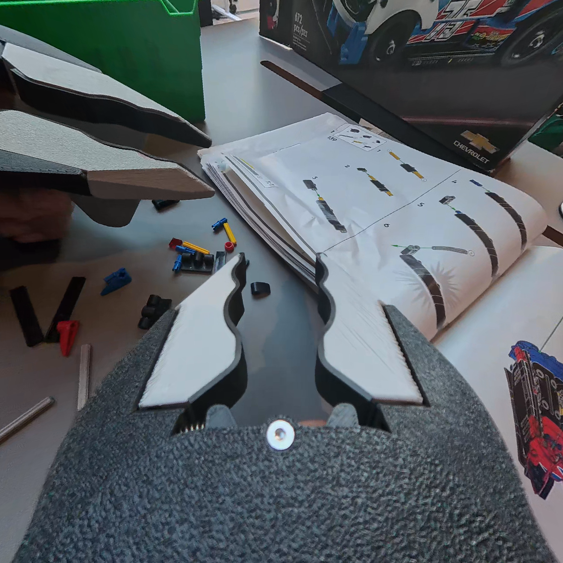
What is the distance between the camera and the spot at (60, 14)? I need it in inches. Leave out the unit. 6.8
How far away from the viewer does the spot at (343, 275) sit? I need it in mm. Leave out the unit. 113
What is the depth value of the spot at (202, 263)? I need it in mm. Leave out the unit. 194
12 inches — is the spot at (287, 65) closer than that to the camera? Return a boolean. false
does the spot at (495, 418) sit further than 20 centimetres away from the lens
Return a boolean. false
